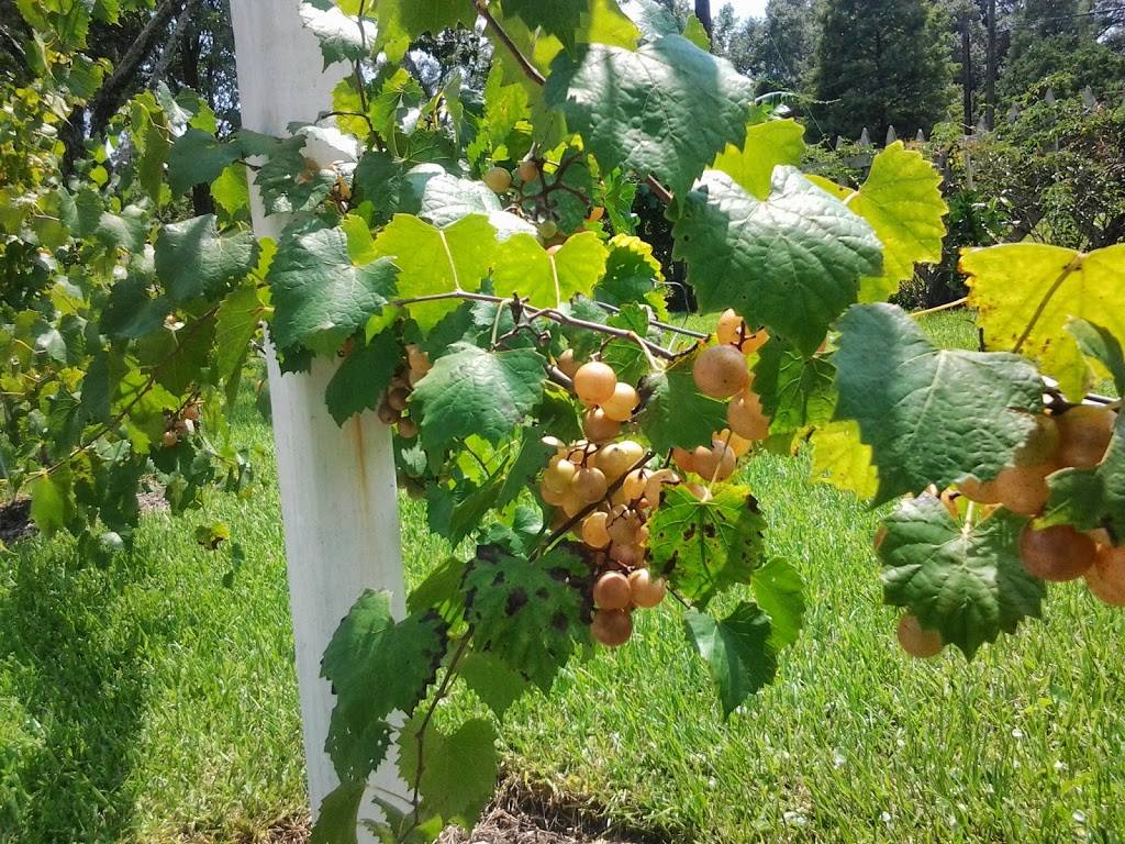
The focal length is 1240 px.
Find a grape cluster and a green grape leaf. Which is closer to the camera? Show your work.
Grape cluster: pixel (403, 392), depth ≈ 76.8 cm
Green grape leaf: pixel (652, 107), depth ≈ 49.3 cm
Compare the depths: 49.3 < 76.8
Answer: green grape leaf
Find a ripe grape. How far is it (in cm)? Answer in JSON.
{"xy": [1057, 553], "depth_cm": 42.7}
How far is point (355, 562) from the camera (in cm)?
79.6
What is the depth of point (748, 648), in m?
0.652
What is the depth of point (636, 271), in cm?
80.6
